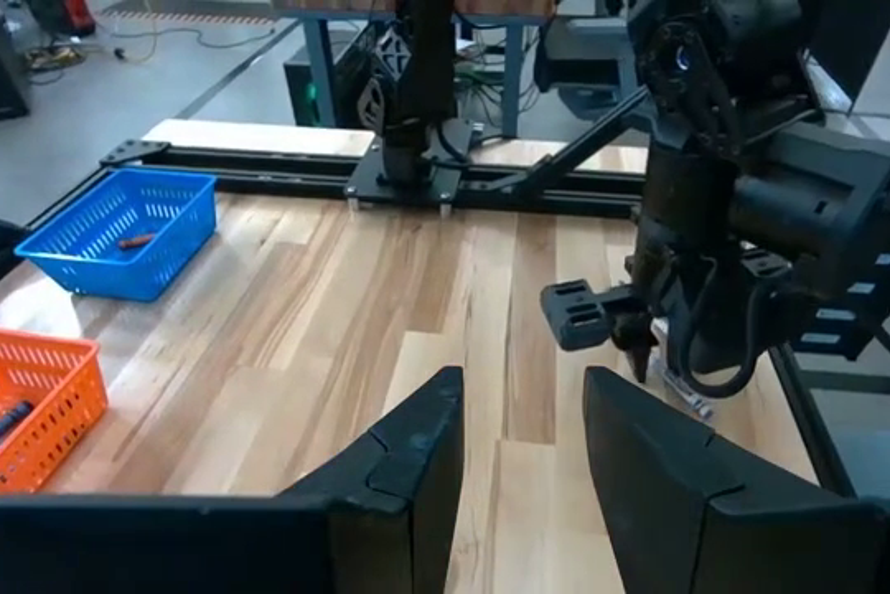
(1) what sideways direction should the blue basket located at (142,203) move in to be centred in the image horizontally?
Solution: right
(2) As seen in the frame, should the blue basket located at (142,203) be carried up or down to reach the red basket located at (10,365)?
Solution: down
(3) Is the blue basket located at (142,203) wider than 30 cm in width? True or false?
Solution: false
